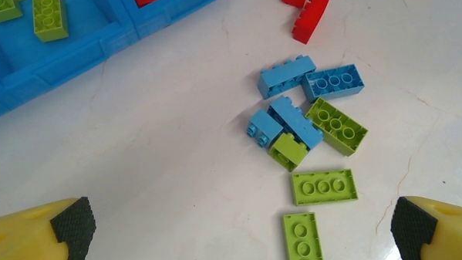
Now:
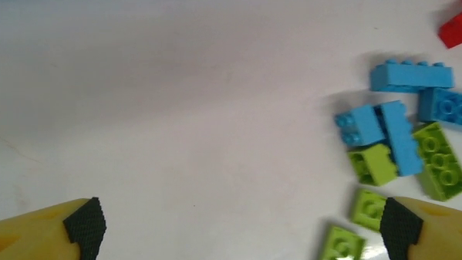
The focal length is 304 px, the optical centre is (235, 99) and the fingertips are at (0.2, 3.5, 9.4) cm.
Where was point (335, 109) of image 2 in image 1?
[244, 125]
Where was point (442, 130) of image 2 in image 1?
[326, 101]
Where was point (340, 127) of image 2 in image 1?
[252, 137]
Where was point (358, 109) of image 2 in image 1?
[254, 117]
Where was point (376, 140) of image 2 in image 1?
[278, 132]
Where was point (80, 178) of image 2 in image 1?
out of view
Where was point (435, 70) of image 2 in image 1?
[299, 62]
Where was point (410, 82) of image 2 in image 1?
[283, 78]
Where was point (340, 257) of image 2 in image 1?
[302, 238]
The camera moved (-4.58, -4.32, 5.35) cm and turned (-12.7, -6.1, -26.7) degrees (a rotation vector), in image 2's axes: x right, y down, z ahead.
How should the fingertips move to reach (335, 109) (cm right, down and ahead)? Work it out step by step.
In image 1: (244, 125)
Lens distortion: small
Without the rotation = (244, 125) rotated by (12.7, 6.1, 26.7) degrees = (278, 68)
Shift in x = 278 − 335 = -57 px
Pixels from centre = 278 − 235 = 43 px
Depth = (focal length × move right − pixels from centre × move ahead) / shift = (304 × (-4.58) − 43 × 5.35) / (-57) = (-1392.32 − 230.05) / (-57) = -1622.37 / (-57) = 28.5 cm
Right of the camera = (x − centre x) × depth / focal length = (335 − 235) × 28.5 / 304 = 9.4 cm
Down from the camera = (y − centre y) × depth / focal length = (109 − 99) × 28.5 / 304 = 0.9 cm
From the fingertips = (right, down, depth) − fingertips = (9.4, 0.9, 28.5) − (0.2, 3.5, 9.4) = (9.2, -2.6, 19.1) cm
Between the fingers? no
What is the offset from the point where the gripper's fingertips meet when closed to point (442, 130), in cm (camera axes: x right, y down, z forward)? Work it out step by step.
In image 1: (326, 101)
Lens distortion: small
Without the rotation = (326, 101) rotated by (12.7, 6.1, 26.7) degrees = (367, 85)
Shift in x = 367 − 442 = -75 px
Pixels from centre = 367 − 235 = 132 px
Depth = (focal length × move right − pixels from centre × move ahead) / shift = (304 × (-4.58) − 132 × 5.35) / (-75) = (-1392.32 − 706.2) / (-75) = -2098.52 / (-75) = 28.0 cm
Right of the camera ≈ 19.3 cm
Down from the camera ≈ 2.9 cm
From the fingertips = (right, down, depth) − fingertips = (19.3, 2.9, 28.0) − (0.2, 3.5, 9.4) = (19.1, -0.6, 18.6) cm
Between the fingers? no
